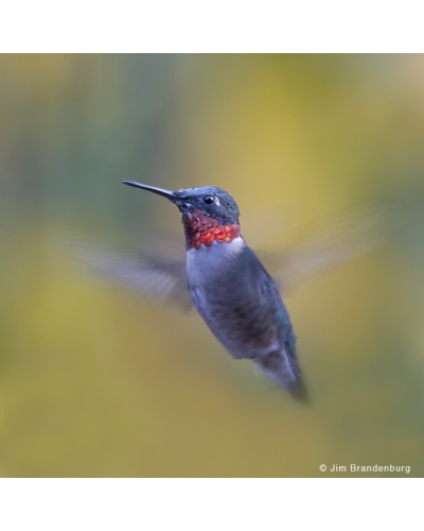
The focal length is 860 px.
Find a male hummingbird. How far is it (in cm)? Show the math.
Position in the image: (231, 285)
Edges: (178, 191), (297, 397)
Size in the image = √((297 − 178)² + (397 − 191)²) = 238 px
Actual size ≈ 6.2 cm
Depth = focal length × actual size ÷ size in the image = 860 × 6.2 ÷ 238 = 22.4 cm
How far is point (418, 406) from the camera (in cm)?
29.9
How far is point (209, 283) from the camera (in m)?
0.221
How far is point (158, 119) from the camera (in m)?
0.291
